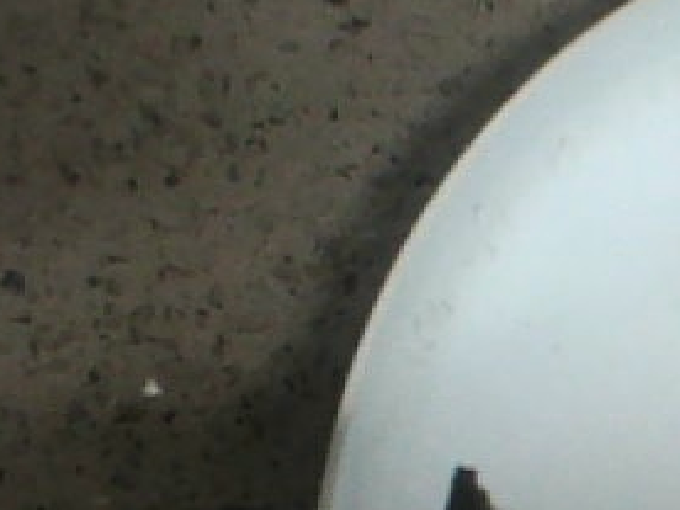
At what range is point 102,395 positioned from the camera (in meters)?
0.151

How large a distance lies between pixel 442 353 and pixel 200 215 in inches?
1.42

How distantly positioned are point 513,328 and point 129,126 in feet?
0.185

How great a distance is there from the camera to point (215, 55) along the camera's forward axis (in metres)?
0.162

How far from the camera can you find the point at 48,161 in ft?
0.506

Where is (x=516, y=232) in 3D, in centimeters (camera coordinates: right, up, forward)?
(2.3, 0.3, 15.7)

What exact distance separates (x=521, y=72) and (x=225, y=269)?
51 millimetres

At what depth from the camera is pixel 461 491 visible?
0.446 ft

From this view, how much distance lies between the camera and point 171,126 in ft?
0.522

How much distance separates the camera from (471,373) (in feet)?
0.509

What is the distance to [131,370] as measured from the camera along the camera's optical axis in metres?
0.152

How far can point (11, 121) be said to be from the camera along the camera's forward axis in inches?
6.06

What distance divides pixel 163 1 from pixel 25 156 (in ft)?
0.091

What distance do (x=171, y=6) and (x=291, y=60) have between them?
17 millimetres

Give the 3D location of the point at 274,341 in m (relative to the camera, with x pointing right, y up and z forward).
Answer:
(-0.009, -0.011, 0.158)

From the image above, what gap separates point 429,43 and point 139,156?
1.72 inches

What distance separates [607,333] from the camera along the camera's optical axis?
0.165 m

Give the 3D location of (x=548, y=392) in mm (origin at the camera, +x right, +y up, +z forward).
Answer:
(28, -19, 162)
